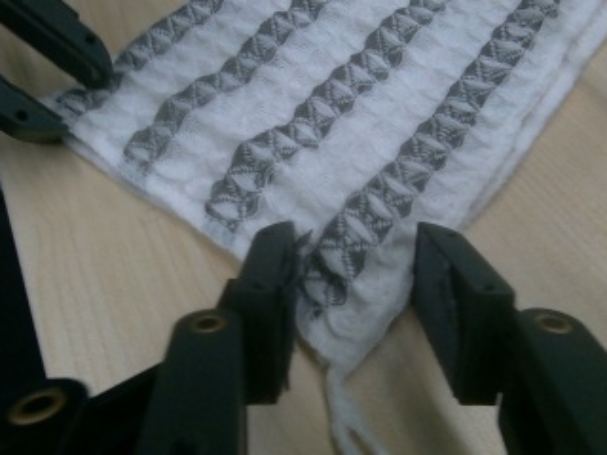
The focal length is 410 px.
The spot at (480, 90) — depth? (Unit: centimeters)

13.8cm

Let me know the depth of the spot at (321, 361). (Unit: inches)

4.1in

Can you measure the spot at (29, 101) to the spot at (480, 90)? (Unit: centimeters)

14.3cm

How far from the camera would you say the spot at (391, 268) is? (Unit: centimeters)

9.4cm

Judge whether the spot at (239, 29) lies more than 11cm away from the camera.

yep

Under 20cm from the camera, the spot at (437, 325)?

yep

